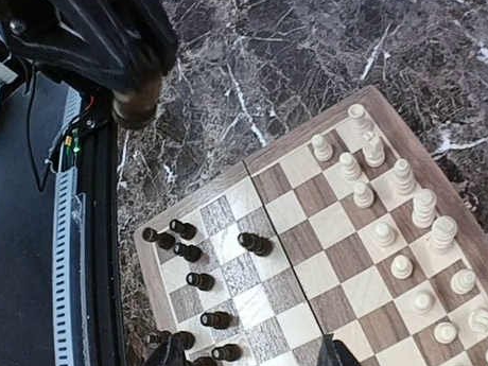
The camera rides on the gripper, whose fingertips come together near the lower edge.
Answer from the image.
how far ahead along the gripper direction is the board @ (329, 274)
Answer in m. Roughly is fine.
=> 0.15
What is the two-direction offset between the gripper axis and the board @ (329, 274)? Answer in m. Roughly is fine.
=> right by 0.06, down by 0.10
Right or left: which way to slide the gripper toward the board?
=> right
